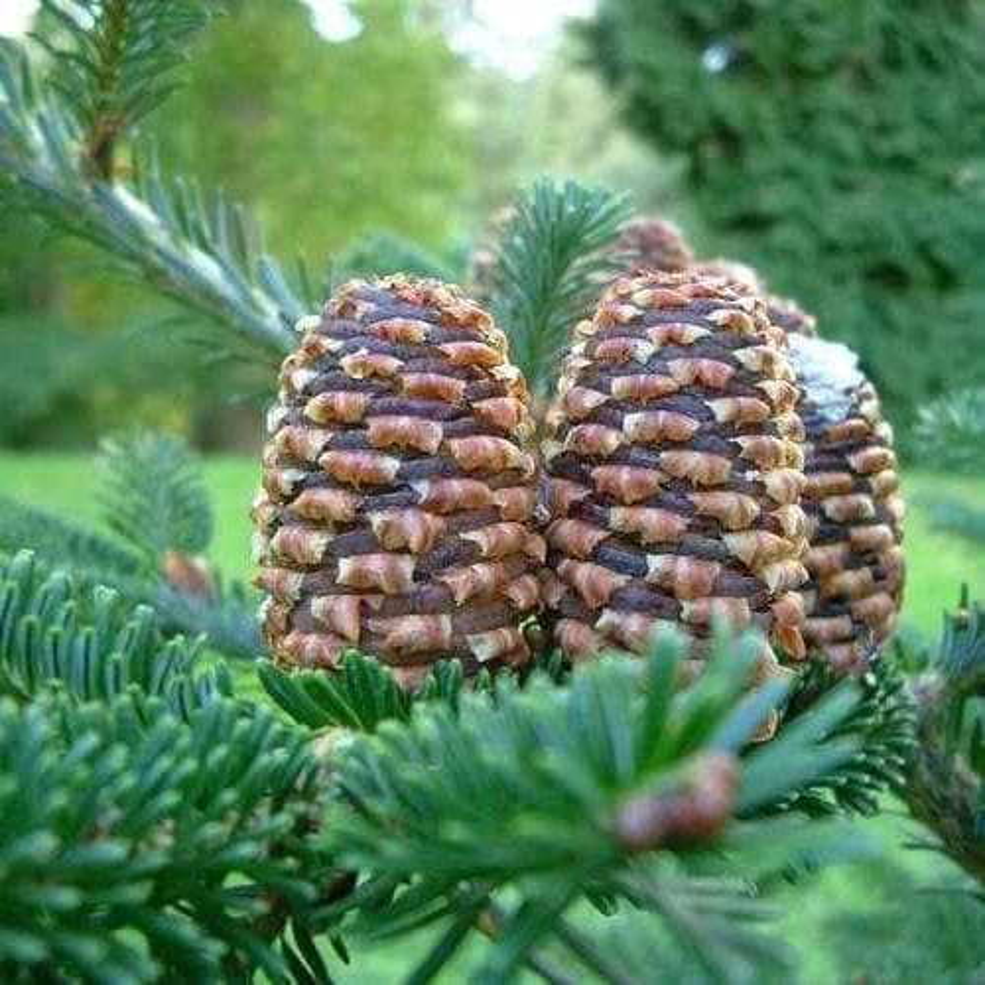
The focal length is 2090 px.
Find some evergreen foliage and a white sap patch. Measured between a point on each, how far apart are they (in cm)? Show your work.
Evergreen foliage: at (552, 268), depth ≈ 43.9 cm
White sap patch: at (826, 373), depth ≈ 41.0 cm
Difference in the image plane ≈ 5.8 cm
Depth difference = 43.9 - 41.0 = 2.9 cm
Total distance = √(difference in the image plane² + depth difference²) = √(5.8² + 2.9²) = 6.5 cm
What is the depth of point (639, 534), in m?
0.352
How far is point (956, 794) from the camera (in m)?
0.408
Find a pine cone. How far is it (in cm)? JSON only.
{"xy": [676, 471], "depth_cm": 35.0}
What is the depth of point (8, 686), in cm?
33.5
